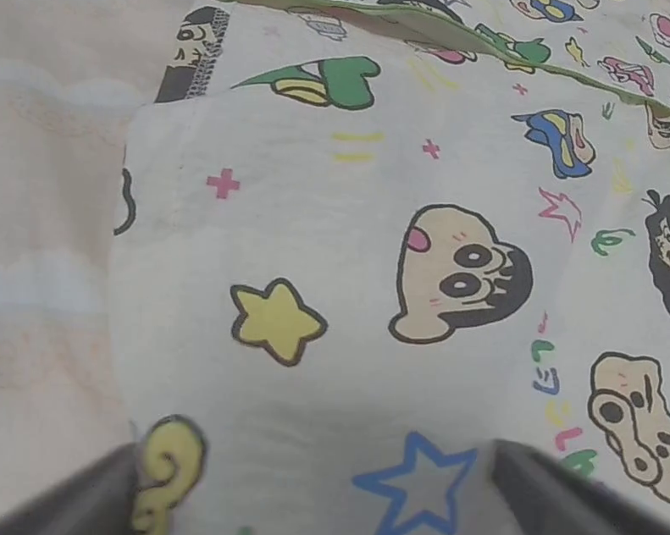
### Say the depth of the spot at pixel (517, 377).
The spot at pixel (517, 377) sits about 110 millimeters away.

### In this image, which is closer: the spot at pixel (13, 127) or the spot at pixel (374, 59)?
The spot at pixel (13, 127) is the nearer one.

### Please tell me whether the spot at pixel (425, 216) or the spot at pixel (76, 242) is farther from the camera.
Farther: the spot at pixel (425, 216)

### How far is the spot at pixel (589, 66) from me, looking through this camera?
Maybe 228 millimeters.

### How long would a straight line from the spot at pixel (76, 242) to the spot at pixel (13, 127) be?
About 52 millimeters.

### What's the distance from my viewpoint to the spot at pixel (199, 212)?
Maybe 108 millimeters.

